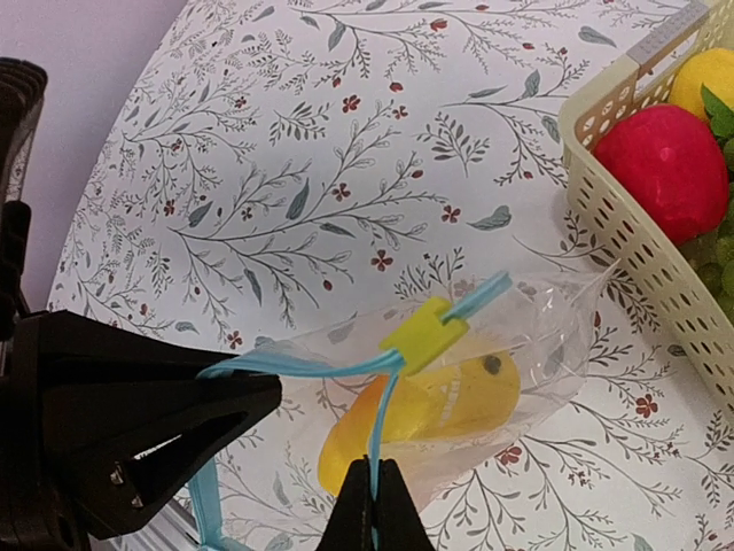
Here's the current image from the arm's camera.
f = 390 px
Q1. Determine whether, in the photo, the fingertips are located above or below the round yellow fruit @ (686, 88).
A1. In the photo, the fingertips are below the round yellow fruit @ (686, 88).

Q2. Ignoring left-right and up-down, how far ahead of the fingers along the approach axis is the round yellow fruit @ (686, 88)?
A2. The round yellow fruit @ (686, 88): 12.1 centimeters.

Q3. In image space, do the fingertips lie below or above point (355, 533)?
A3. In the image, the fingertips are above point (355, 533).

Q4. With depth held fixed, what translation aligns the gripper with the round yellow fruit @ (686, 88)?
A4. Go 18.0 centimeters right and 11.7 centimeters up.

